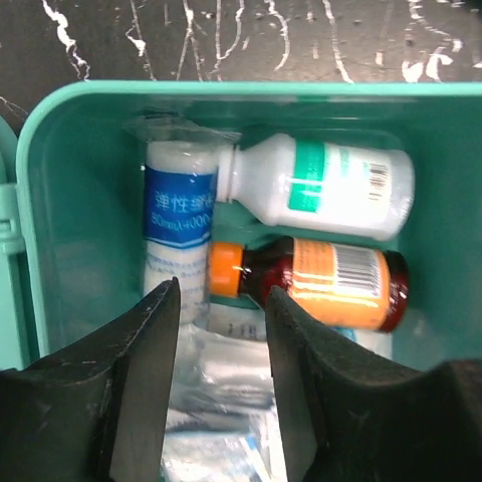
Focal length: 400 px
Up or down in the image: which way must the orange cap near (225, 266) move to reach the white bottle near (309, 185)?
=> up
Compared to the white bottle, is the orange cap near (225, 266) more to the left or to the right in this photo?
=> left
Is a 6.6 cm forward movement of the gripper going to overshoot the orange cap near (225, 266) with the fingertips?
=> yes
